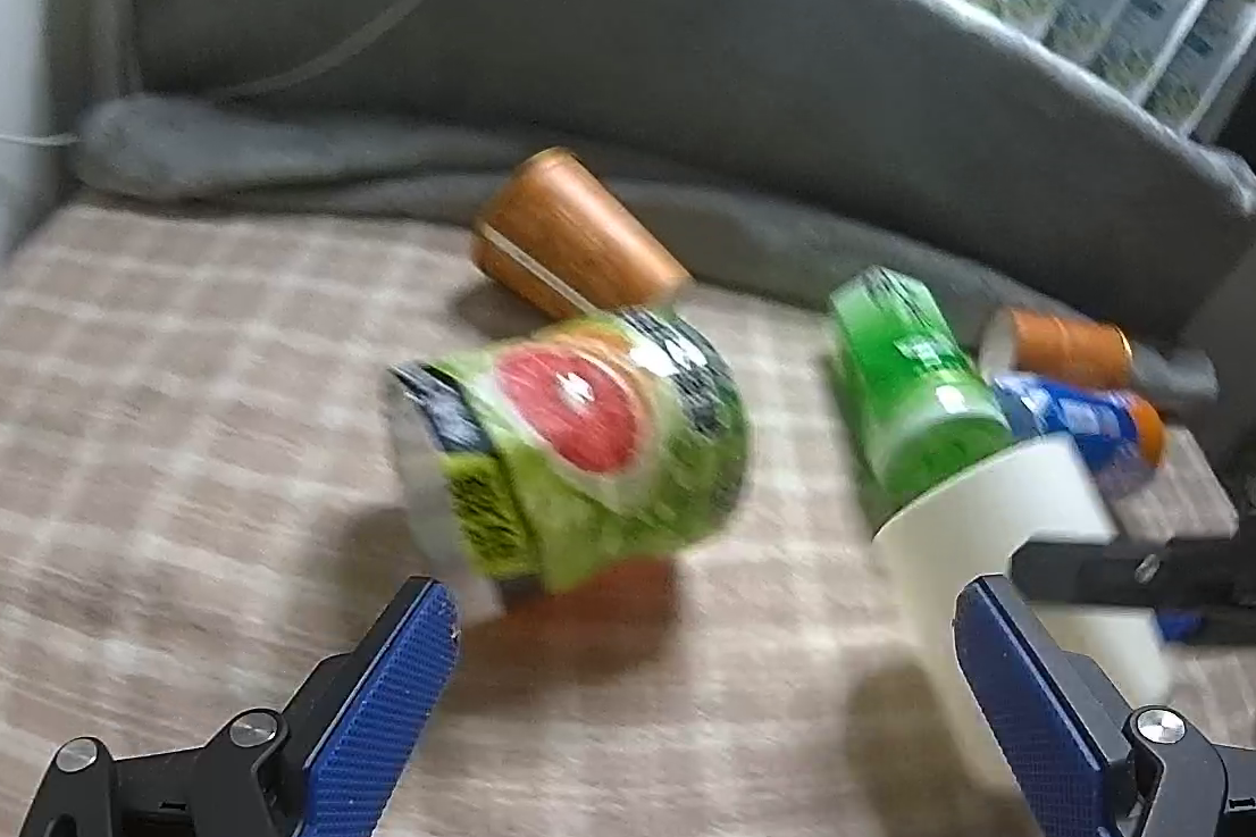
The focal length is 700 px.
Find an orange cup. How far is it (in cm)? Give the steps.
Position in the image: (575, 245)
Edges: (526, 303), (624, 205)
Size in the image = √((624 - 526)² + (303 - 205)²) = 139 px
Real size ≈ 6.2 cm
Depth = focal length × real size / size in the image = 700 × 6.2 / 139 = 31.2 cm
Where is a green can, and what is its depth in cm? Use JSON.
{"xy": [904, 387], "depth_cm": 29.9}
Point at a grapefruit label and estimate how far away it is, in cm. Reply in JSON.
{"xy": [586, 455], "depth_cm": 18.2}
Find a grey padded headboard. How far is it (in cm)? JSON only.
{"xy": [609, 13], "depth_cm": 32.6}
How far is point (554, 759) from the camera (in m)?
0.183
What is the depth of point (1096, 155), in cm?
40.0
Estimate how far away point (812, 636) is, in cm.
24.8
